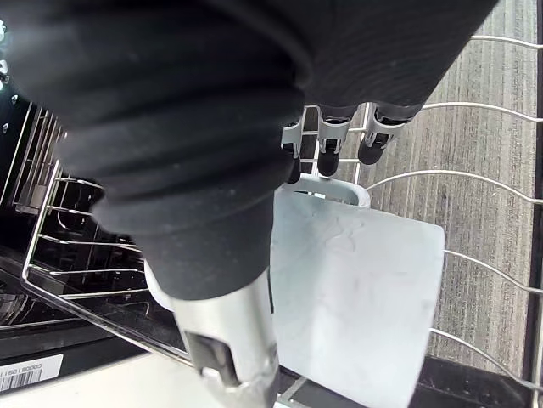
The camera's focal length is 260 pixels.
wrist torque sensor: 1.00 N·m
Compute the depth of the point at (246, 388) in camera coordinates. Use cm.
Roughly 7.2 cm from the viewpoint.
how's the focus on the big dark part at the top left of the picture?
a bit blurry
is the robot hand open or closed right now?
it looks open, with the thumb spread well apart from the fingers.
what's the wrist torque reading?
1.00 N·m
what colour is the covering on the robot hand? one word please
black
